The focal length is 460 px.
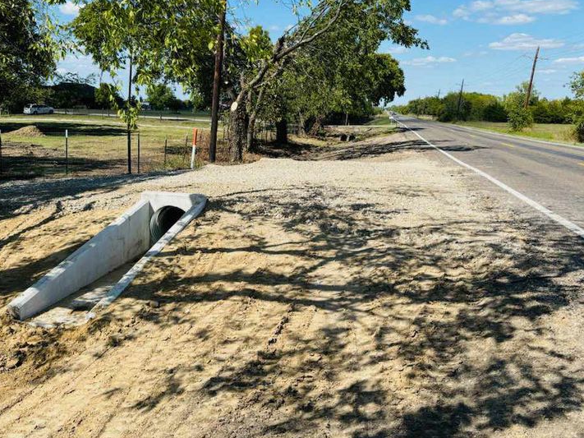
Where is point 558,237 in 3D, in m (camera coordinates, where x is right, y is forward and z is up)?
(3.25, 5.89, -0.20)

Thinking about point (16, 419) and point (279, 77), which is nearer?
point (16, 419)

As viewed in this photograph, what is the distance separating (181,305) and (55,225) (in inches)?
166

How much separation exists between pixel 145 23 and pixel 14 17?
3.56 meters

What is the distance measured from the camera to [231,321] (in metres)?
4.75

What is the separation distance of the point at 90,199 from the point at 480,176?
8.84 m

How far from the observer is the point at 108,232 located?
288 inches

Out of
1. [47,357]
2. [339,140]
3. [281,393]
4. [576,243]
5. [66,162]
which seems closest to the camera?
[281,393]

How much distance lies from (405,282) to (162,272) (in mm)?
3048

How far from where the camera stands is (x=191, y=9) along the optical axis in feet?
16.4

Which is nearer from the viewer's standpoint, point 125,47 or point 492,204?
point 125,47

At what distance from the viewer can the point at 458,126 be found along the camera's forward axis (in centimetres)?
5086

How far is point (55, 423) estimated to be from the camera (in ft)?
11.5

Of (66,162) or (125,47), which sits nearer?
(125,47)

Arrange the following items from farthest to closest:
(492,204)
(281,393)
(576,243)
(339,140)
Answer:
(339,140) > (492,204) > (576,243) > (281,393)

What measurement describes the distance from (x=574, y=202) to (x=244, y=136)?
12.7 m

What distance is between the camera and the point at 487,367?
3.56 meters

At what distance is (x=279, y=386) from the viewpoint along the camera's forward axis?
3664 mm

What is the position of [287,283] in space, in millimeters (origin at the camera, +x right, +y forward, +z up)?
(-58, 5470, -745)

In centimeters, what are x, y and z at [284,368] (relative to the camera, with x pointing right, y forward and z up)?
(-7, 392, -124)

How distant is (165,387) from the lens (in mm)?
3777

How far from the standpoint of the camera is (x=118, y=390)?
3.80 metres

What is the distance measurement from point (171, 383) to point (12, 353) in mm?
2056
